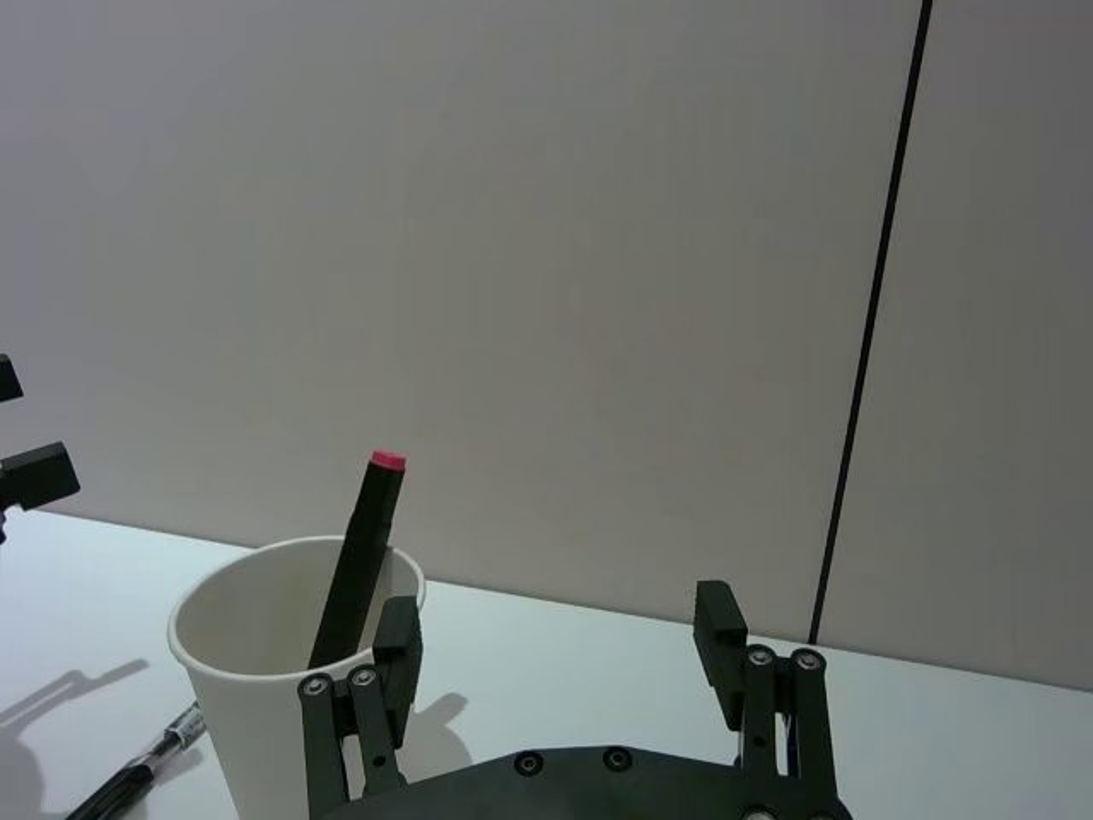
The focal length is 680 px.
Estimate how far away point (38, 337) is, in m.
0.493
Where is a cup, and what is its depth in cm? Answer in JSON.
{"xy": [241, 631], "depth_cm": 27.7}
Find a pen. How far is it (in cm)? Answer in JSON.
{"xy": [134, 778], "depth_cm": 29.9}
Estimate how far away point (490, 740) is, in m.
0.344
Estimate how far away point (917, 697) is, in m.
0.373
